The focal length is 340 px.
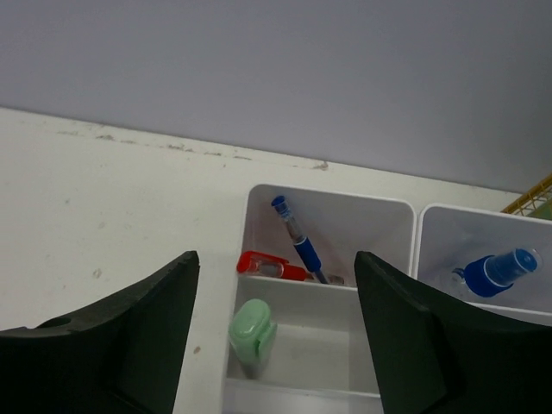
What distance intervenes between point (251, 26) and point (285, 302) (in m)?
0.201

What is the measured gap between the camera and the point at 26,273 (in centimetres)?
28.0

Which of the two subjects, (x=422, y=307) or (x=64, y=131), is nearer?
(x=422, y=307)

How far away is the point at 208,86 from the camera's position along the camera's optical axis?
0.305m

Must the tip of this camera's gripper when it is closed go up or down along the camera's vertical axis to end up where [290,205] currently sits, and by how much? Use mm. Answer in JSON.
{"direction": "up", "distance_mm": 25}

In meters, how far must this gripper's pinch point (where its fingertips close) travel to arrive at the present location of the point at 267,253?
0.056

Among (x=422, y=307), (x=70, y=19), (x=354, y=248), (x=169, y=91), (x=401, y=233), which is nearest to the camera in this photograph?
(x=422, y=307)

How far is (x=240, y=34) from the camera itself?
0.851 feet

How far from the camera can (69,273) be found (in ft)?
0.931

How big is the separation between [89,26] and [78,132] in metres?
0.124

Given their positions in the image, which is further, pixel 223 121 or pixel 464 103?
pixel 223 121

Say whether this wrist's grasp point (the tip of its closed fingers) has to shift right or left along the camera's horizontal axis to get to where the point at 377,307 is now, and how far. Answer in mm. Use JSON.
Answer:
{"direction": "right", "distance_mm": 36}

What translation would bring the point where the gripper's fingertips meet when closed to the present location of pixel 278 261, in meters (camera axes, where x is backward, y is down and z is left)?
(-0.051, 0.008, -0.001)

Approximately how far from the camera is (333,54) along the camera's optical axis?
263 mm

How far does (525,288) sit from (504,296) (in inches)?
0.52

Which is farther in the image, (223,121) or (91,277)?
(223,121)

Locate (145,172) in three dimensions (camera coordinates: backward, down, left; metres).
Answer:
(-0.340, -0.037, 0.136)

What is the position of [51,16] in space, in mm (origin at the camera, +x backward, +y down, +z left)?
(-267, -153, 182)

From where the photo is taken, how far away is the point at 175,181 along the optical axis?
338 mm

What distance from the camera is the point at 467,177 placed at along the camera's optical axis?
1.191 feet

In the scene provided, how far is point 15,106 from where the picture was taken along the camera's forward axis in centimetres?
35.9

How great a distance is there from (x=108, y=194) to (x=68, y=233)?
49mm

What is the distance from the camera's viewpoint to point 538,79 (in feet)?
0.842

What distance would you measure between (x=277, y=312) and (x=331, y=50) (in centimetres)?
20.0

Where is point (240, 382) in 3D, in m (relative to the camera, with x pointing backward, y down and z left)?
(-0.179, 0.092, 0.021)

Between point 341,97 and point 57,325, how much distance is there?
27.4cm

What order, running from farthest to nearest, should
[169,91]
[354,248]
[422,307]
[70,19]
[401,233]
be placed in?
[169,91], [70,19], [354,248], [401,233], [422,307]
